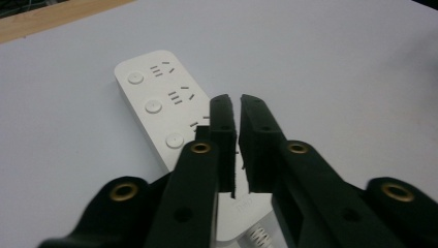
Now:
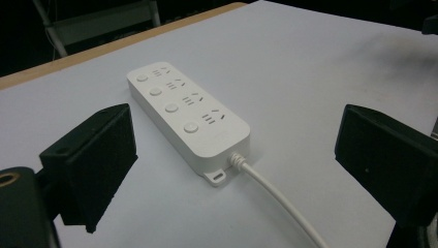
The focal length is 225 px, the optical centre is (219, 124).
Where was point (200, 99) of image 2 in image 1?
hidden
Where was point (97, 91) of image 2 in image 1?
[75, 81]
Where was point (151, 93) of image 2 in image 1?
[147, 109]
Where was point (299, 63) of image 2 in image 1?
[337, 66]
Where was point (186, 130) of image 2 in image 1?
hidden
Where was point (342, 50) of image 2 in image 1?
[391, 50]
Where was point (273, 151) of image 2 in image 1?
hidden
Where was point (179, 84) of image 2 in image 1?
[186, 95]
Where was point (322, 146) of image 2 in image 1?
hidden
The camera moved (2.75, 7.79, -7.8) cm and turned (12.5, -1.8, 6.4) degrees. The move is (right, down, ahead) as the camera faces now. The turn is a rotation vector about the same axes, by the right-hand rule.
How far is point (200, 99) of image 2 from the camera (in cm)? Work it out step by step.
Match in image 1: hidden, so can't triangulate
Depth ≈ 27.5 cm
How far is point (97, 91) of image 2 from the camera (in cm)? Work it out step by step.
Match in image 1: (75, 81)
Lens distortion: small
With the camera's turn undone = (75, 81) rotated by (-12.5, 1.8, -6.4) degrees = (85, 146)
Shift in y = 146 − 91 = 55 px
Pixels from centre = 146 − 124 = 22 px
Depth = (focal length × move down − pixels from centre × move ahead) / shift = (225 × 7.79 − 22 × (-7.8)) / 55 = (1752.75 − (-171.6)) / 55 = 1924.35 / 55 = 35.0 cm
